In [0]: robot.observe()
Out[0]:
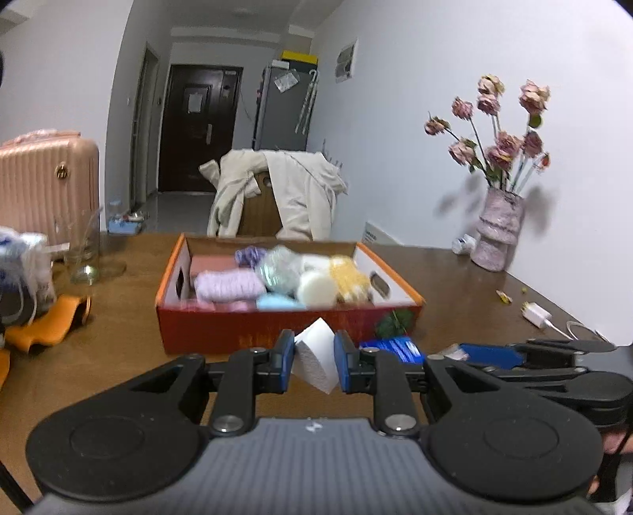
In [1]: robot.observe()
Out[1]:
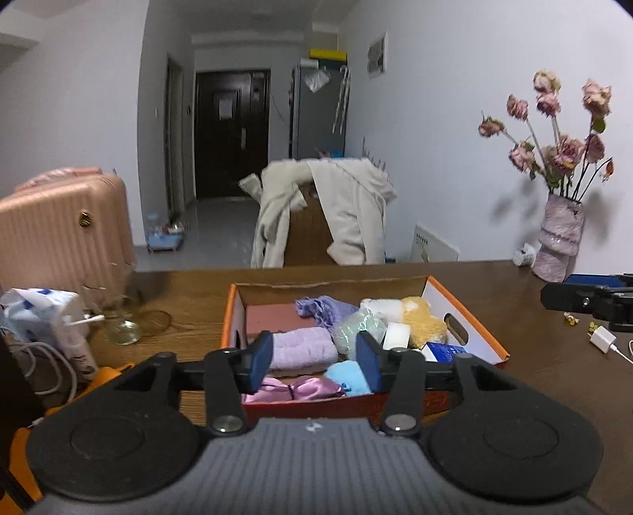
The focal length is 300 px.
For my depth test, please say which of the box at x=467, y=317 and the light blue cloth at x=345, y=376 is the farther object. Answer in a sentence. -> My answer is the box.
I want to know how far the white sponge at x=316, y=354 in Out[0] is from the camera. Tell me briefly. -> Roughly 0.15m.
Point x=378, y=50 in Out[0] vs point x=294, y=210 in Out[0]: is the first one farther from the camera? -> Yes.
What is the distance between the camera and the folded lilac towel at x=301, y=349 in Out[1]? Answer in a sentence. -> The camera is 0.36m from the folded lilac towel at x=301, y=349 in Out[1].
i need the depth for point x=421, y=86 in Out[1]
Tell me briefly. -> 1.38m.
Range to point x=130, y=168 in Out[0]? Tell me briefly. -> 2.97m from the camera.
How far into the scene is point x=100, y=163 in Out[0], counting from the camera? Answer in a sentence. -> I'd say 2.06m.
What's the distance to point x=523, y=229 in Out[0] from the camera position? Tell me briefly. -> Looks like 0.75m.
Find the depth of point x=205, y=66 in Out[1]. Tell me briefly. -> About 3.61m.
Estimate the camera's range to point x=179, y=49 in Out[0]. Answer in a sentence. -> The depth is 3.34m.
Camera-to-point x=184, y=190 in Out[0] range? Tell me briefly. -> 4.39m from the camera.
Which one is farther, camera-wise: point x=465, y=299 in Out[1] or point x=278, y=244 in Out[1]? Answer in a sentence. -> I'd go with point x=278, y=244 in Out[1].
